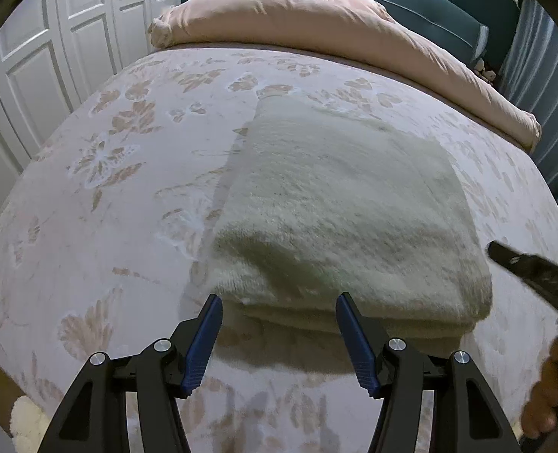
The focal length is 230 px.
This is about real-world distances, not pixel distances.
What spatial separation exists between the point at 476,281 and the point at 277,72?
50.0cm

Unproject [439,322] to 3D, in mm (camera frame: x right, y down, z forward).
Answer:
(129, 75, 144)

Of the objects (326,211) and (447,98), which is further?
(447,98)

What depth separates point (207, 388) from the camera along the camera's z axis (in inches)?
5.23

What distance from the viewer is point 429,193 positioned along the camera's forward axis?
0.578 feet

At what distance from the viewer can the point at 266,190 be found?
0.149 meters

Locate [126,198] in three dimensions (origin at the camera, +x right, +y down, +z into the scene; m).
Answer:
(-0.162, -0.032, 0.211)

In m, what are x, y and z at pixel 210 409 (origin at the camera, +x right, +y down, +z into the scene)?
(-0.049, 0.130, 0.124)

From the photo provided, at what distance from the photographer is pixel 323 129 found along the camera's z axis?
201mm

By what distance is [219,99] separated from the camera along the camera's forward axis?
13.09 inches

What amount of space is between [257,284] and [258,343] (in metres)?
0.059

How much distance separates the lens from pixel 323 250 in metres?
0.133

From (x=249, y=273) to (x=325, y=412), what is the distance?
0.123 m

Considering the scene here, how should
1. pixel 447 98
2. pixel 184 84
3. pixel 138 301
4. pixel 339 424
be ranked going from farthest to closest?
pixel 447 98, pixel 184 84, pixel 138 301, pixel 339 424

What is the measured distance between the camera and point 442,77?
518 millimetres

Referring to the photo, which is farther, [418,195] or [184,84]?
[184,84]

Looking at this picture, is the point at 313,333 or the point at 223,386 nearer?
the point at 223,386

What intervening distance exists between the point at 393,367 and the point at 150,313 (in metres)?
0.172

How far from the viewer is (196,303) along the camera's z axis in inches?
6.59

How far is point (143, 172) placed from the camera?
0.764ft

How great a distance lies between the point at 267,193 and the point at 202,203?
0.327 feet

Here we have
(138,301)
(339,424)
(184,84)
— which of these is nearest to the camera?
(339,424)

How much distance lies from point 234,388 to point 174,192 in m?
0.190
